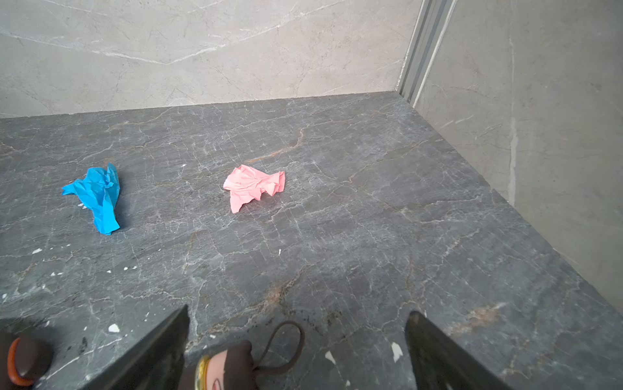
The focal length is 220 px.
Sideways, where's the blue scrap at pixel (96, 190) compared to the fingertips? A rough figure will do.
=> left: 0.21 m
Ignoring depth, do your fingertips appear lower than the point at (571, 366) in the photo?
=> no
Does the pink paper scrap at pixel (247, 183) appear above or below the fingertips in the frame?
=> above
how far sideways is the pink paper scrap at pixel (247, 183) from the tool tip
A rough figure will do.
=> left: 0.05 m
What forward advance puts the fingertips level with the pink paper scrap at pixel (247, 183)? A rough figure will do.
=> 0.16 m
